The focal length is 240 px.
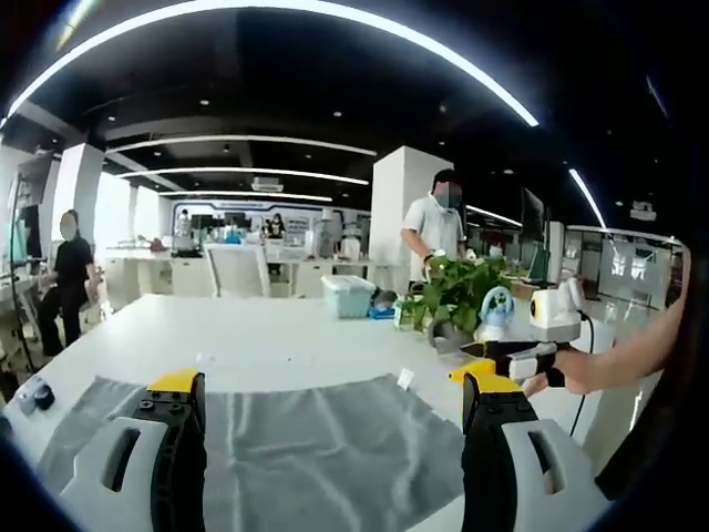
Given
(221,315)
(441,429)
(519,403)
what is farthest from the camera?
(221,315)

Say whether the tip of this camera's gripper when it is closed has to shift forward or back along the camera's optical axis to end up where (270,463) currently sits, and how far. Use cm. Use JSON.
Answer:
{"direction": "forward", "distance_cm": 10.3}

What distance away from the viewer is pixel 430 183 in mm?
3345

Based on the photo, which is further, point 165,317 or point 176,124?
point 176,124

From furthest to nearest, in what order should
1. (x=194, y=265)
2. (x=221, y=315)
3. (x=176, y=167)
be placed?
1. (x=176, y=167)
2. (x=194, y=265)
3. (x=221, y=315)

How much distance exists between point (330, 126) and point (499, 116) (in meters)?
2.345

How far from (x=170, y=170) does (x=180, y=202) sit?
52.42 inches

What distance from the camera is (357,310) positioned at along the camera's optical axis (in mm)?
929

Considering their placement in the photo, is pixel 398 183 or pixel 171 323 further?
pixel 398 183

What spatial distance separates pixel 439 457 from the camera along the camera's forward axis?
0.248m

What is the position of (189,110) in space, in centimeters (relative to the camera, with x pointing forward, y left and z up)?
(208.9, 205.7, 212.7)

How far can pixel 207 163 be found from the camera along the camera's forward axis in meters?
4.140

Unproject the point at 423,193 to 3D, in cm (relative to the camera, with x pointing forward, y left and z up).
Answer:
(333.0, -123.0, 116.1)

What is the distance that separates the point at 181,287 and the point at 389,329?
2535mm

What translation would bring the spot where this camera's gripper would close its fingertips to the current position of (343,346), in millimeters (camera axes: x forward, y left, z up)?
(539, -4, -175)

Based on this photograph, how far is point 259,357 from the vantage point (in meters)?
0.541

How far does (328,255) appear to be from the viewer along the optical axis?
142.38 inches

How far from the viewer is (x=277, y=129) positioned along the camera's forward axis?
3.028 metres

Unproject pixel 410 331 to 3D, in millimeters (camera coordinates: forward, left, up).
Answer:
(791, -237, -223)

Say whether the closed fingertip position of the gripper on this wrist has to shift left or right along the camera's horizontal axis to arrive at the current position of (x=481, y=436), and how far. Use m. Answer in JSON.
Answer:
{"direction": "right", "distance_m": 0.052}

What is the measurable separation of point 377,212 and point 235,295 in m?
3.156

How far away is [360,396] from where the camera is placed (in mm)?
425

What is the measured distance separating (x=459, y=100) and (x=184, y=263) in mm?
3633

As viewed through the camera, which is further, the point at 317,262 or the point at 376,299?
the point at 317,262

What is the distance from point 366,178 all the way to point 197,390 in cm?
569.3

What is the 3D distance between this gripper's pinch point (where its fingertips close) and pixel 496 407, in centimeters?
8.6

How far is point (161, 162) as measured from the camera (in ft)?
11.595
